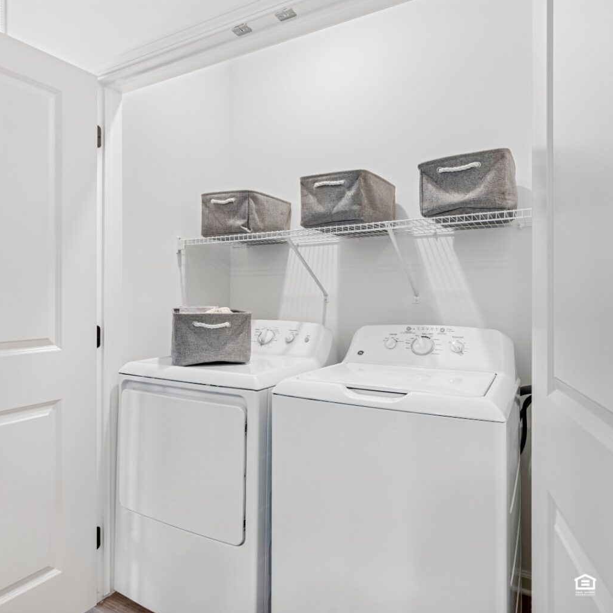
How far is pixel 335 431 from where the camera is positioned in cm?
135

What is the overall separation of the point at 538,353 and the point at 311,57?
205cm

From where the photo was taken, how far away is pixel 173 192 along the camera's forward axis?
222 centimetres

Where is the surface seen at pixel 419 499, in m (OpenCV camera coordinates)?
(0.30, 0.51, 1.23)

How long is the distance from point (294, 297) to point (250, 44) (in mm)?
1173

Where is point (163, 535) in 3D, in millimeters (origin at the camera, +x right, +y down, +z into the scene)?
(-521, 831, 1669)

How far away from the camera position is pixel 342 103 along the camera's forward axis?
225 centimetres

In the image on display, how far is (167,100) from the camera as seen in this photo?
2.18 metres

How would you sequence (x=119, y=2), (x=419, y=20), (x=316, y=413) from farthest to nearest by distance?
(x=419, y=20)
(x=119, y=2)
(x=316, y=413)

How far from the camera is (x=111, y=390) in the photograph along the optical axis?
183 centimetres

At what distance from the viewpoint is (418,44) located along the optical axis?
2.05 metres

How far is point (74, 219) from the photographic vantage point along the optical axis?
167 centimetres

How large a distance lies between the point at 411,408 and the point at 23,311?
128 centimetres

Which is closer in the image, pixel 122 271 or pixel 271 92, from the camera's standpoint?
pixel 122 271

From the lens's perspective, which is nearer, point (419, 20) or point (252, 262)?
point (419, 20)

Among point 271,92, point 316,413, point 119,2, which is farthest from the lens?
point 271,92

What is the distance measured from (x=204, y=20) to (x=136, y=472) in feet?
5.31

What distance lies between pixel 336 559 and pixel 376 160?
1663 millimetres

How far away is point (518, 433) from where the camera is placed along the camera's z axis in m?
1.59

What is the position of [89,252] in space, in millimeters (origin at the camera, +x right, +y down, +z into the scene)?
(-818, -206, 1736)

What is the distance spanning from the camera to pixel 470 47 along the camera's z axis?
75.8 inches

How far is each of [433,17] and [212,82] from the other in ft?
3.81

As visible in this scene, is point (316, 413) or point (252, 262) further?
point (252, 262)
